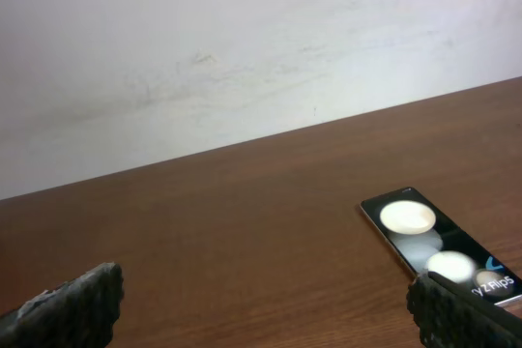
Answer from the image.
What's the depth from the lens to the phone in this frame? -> about 30.4 cm
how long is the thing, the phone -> about 16.9 cm
